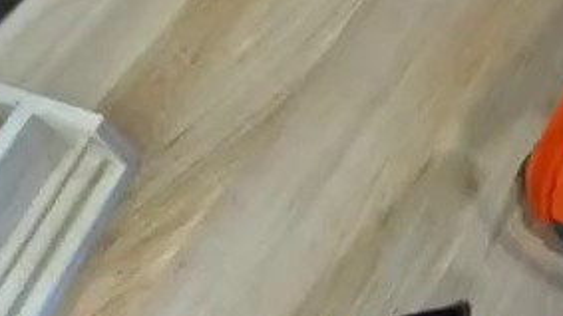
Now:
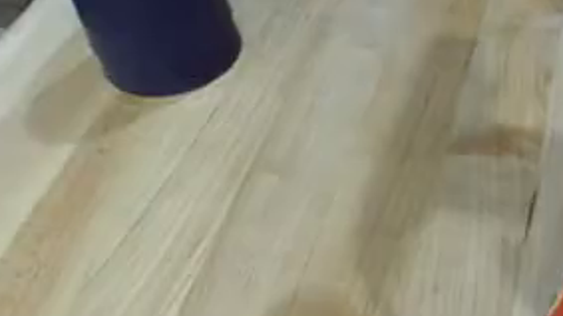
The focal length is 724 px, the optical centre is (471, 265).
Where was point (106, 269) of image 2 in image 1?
out of view
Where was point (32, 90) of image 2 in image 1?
out of view
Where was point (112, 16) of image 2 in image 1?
out of view
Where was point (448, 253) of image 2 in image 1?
[549, 34]
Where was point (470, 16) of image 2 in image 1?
out of view
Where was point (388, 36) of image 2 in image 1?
out of view
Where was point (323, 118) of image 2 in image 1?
out of view
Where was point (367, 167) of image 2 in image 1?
out of view
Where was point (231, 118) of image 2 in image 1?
out of view
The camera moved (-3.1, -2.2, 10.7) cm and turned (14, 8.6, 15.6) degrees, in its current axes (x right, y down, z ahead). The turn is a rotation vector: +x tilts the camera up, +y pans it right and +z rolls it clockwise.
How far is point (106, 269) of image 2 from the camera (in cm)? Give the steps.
Match in image 1: out of view, so can't triangulate
Estimated depth ≈ 31.7 cm
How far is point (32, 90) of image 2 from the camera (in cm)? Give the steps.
Match in image 1: out of view, so can't triangulate
Estimated depth ≈ 38.8 cm
